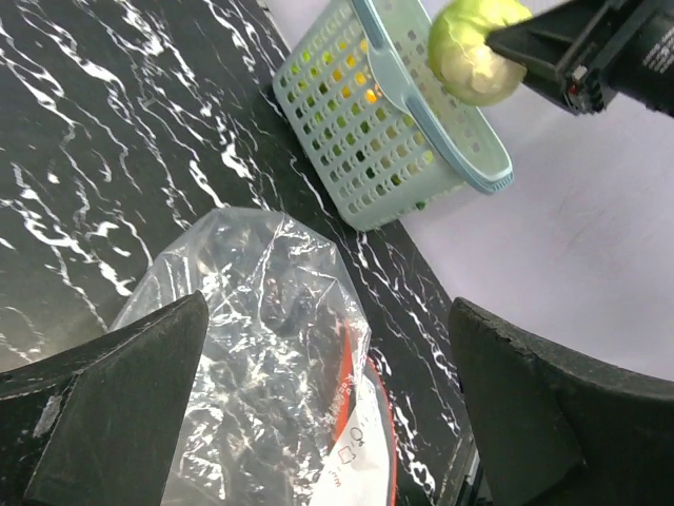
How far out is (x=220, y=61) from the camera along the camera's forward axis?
18.72 inches

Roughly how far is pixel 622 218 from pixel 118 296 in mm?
591

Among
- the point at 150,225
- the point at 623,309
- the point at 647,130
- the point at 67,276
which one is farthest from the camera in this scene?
the point at 623,309

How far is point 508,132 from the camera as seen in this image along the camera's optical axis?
0.56m

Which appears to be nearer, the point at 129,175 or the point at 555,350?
the point at 555,350

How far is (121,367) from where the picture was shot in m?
0.09

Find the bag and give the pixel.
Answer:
(263, 358)

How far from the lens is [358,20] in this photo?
16.09 inches

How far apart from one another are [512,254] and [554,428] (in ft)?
1.93

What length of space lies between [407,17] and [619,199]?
36.7 centimetres

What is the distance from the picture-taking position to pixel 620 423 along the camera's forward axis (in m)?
0.06

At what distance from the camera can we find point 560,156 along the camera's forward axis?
0.54 metres

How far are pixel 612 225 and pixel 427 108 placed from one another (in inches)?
13.29

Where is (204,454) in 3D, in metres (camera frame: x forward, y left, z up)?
(0.227, 0.069, -0.110)

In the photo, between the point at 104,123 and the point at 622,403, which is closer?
the point at 622,403

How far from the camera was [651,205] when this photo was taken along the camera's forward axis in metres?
0.51

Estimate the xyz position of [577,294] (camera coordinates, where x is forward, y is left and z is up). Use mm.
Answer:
(593, -360, -56)

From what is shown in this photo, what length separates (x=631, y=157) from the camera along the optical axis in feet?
1.66
